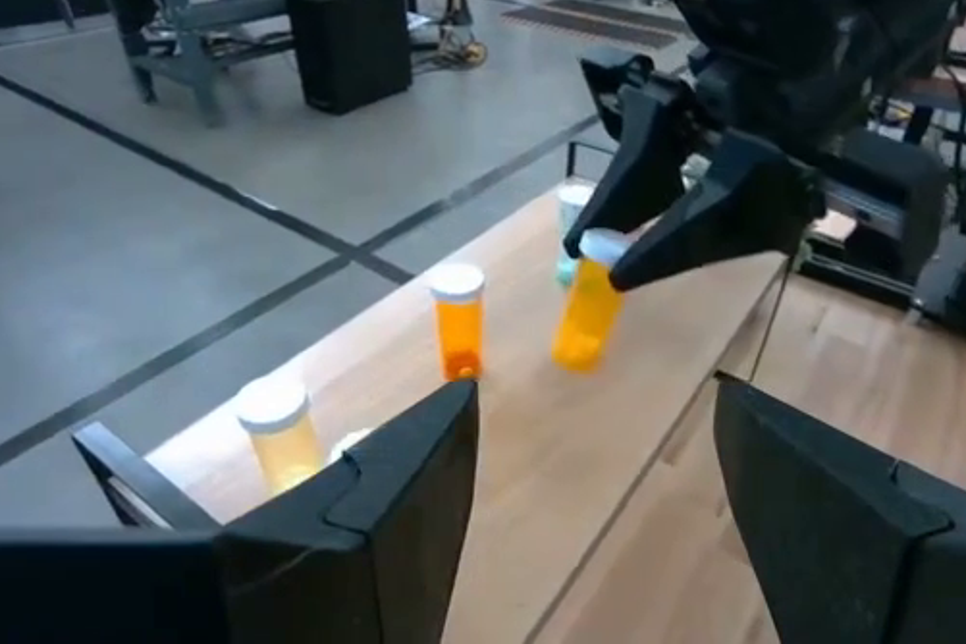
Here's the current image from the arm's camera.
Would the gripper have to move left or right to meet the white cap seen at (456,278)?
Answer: Left
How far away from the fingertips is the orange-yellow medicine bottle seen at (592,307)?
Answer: Around 167 millimeters
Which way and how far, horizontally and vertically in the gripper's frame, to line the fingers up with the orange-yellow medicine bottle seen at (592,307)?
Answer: Right: 7 millimeters / down: 41 millimeters
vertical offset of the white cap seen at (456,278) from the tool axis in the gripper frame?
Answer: Down: 40 millimeters
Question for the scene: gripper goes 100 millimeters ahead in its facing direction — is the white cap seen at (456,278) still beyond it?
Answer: Yep
